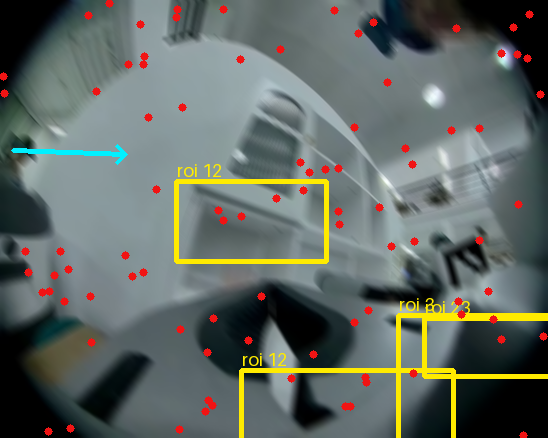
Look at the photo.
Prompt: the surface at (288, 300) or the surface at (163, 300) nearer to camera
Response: surface at (288, 300)

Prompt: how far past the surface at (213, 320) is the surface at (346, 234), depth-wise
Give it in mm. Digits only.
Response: 586

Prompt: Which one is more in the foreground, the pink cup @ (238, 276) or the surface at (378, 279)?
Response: pink cup @ (238, 276)

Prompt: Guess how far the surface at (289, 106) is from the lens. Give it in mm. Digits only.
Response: 455

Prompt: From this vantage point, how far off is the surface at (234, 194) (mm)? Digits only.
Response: 288

